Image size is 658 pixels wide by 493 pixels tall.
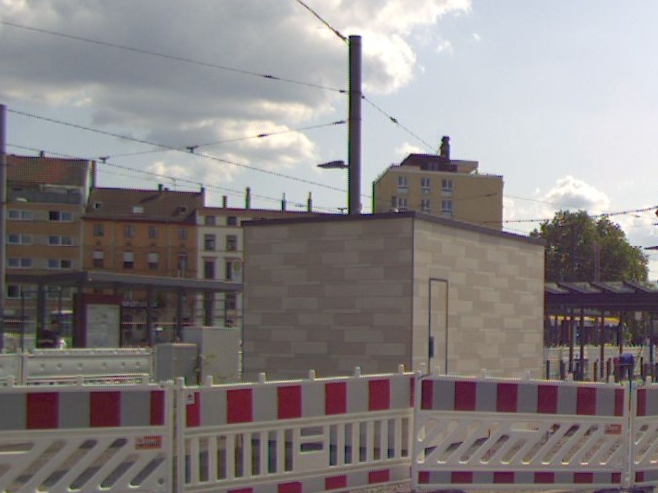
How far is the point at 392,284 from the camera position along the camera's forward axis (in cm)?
1215

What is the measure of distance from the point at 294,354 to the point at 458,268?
2.38 metres

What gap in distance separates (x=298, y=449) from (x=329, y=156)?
8306 millimetres

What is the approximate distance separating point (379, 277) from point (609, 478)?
4.28 metres

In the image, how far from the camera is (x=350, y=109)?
65.5 feet

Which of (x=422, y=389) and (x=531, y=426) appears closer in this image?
(x=422, y=389)

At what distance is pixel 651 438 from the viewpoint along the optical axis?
14146mm

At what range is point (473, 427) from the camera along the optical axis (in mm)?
13293

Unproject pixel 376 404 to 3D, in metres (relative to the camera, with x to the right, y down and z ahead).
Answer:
(0.41, 1.30, 8.43)

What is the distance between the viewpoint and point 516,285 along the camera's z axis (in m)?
14.5

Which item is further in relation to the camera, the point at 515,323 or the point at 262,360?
the point at 515,323

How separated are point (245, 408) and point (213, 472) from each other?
412 cm

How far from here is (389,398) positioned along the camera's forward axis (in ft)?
27.9

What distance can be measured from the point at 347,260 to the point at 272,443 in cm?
258

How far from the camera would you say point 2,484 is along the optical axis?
435 inches

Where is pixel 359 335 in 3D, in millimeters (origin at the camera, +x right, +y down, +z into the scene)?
(396, 1070, 12388)

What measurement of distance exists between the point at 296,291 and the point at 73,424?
19.0ft

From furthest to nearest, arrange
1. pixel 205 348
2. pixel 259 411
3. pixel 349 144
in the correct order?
pixel 349 144, pixel 205 348, pixel 259 411

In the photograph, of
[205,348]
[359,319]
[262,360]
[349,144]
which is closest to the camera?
[359,319]

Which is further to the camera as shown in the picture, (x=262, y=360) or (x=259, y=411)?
(x=262, y=360)

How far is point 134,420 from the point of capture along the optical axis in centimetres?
755

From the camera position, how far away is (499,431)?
545 inches

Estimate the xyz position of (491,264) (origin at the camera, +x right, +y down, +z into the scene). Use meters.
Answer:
(2.28, 0.24, 13.74)
